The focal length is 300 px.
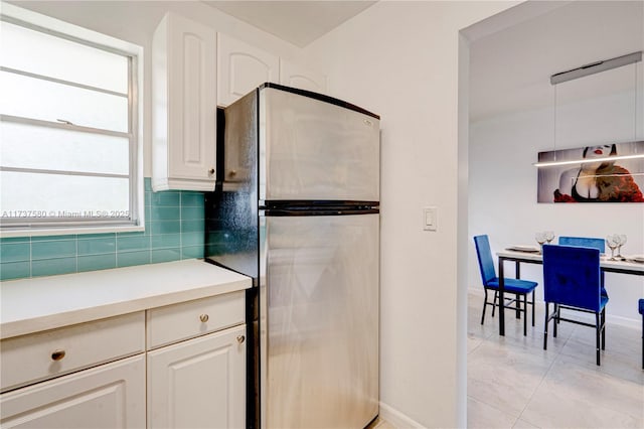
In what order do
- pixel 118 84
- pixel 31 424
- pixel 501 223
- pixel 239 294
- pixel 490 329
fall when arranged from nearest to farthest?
pixel 31 424 < pixel 239 294 < pixel 118 84 < pixel 490 329 < pixel 501 223

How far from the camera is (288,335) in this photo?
4.28 feet

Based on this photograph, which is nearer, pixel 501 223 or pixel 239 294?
pixel 239 294

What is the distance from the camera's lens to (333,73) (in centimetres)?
208

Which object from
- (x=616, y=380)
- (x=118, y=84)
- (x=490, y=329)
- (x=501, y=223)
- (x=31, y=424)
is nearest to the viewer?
(x=31, y=424)

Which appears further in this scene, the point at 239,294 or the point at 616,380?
the point at 616,380

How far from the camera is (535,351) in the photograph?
8.59 feet

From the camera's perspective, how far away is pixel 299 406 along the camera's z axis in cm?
134

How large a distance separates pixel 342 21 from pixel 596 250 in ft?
8.63

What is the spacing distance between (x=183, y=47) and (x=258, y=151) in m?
0.71

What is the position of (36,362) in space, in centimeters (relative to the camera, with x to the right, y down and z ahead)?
(-87, 45, 91)

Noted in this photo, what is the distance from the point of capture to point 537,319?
3404 mm

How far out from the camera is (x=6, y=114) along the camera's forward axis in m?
1.40

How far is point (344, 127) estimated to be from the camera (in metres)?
1.50

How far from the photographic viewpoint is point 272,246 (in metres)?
1.26

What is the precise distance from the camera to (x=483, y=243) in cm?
338

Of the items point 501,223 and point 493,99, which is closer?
point 493,99

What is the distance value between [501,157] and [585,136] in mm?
883

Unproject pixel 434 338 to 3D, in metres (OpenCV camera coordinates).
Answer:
(0.58, 0.64, 1.55)

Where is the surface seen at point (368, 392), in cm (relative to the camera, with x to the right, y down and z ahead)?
(26, 98, 166)

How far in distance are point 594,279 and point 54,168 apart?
12.3ft

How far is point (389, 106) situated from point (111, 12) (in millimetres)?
1558

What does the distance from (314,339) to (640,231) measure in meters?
3.76
